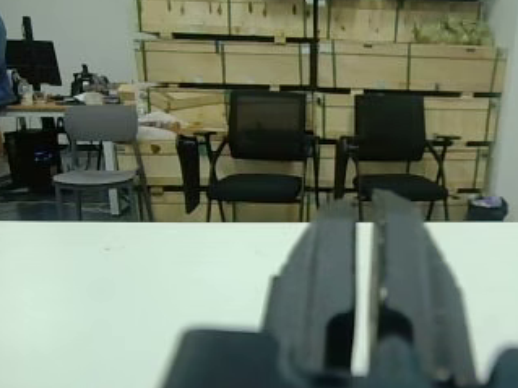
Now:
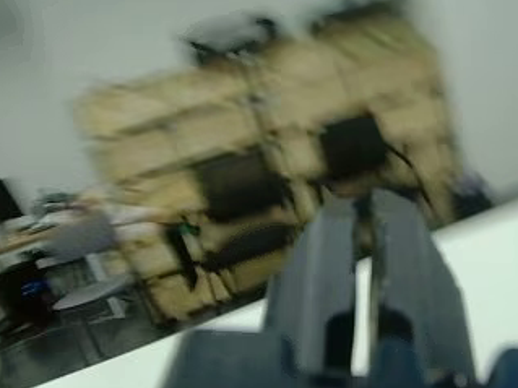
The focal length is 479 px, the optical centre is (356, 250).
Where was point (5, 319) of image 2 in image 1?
[8, 176]
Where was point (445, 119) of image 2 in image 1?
[491, 131]
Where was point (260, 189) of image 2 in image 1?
[289, 139]
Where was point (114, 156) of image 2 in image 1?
[161, 57]
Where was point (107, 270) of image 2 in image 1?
[118, 163]
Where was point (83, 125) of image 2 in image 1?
[142, 17]
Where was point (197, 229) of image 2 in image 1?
[215, 156]
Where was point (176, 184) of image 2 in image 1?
[211, 105]
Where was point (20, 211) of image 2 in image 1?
[60, 80]
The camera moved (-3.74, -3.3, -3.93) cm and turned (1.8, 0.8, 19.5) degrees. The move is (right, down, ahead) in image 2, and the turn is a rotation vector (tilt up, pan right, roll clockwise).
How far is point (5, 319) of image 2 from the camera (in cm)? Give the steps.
In image 1: (8, 176)
Lens distortion: small
With the camera's turn undone = (8, 176) rotated by (-1.8, -0.8, -19.5) degrees = (-4, 313)
Parallax in x = -4 - 5 = -9 px, too small to triangulate
Depth by eye ~ 323.5 cm
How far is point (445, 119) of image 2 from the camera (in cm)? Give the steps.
In image 1: (491, 131)
Lens distortion: small
With the camera's turn undone = (491, 131) rotated by (-1.8, -0.8, -19.5) degrees = (439, 110)
Parallax in y = 110 - 119 = -9 px, too small to triangulate
Depth by eye ~ 285.9 cm
